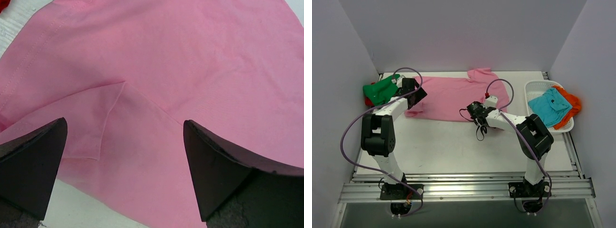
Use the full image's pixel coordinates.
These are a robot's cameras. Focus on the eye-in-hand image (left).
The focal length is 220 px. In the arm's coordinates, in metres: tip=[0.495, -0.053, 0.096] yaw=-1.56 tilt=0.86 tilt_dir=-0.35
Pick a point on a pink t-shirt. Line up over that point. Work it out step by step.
Pink t-shirt: at (178, 46)
Where the gripper would land: (100, 107)
Gap right in the image ~ 0.088 m
Gap up in the image ~ 0.066 m
Image right, in the arm's axes = (cos(yaw), sin(yaw)) = (cos(-1.56), sin(-1.56)) = (0.011, -1.000)
Image up, in the arm's axes = (-sin(yaw), cos(yaw)) = (1.000, 0.011)
Move = gap right * image right + gap up * image up = 0.088 * (0.011, -1.000) + 0.066 * (1.000, 0.011) = (0.067, -0.087) m
Goal = tip + move = (0.495, -0.053) + (0.067, -0.087) = (0.562, -0.140) m
Length of the move = sqrt(0.067**2 + (-0.087)**2) = 0.110 m
Lined up to begin with (within 0.02 m)? 0.110 >= 0.02, so no
